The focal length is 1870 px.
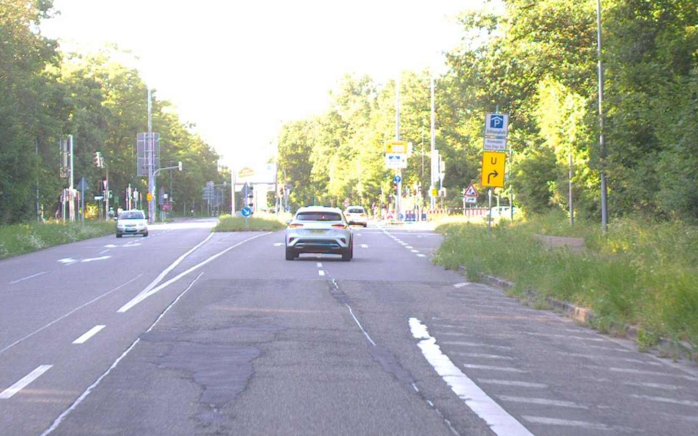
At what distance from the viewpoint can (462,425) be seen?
13.6 m

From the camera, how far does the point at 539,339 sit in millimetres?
22730

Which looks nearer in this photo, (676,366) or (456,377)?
(456,377)

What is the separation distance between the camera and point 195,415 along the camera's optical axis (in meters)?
13.9

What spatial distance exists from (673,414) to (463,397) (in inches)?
73.7

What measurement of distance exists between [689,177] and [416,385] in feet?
107

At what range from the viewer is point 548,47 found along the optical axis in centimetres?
6583

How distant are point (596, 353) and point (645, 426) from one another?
275 inches

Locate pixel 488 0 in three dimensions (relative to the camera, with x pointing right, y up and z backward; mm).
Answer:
(5221, 8040, -69763)

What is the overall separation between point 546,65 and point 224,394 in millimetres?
50365

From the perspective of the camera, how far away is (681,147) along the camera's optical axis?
171 feet

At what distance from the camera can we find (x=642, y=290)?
23723mm

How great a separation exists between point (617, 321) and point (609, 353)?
276 cm

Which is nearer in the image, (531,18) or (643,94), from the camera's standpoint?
(643,94)

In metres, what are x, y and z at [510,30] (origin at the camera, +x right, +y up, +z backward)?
(5.86, 6.77, -68.15)

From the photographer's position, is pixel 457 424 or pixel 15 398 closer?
pixel 457 424

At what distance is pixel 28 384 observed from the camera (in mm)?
16258

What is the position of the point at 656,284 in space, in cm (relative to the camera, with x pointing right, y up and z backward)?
(371, -79, -2263)

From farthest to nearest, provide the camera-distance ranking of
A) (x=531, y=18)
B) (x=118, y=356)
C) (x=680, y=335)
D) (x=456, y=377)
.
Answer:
(x=531, y=18), (x=680, y=335), (x=118, y=356), (x=456, y=377)

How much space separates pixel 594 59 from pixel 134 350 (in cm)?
4839

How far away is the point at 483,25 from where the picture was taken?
70.0m

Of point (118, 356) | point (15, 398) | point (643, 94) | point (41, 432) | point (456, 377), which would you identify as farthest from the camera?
point (643, 94)

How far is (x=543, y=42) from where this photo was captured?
214ft
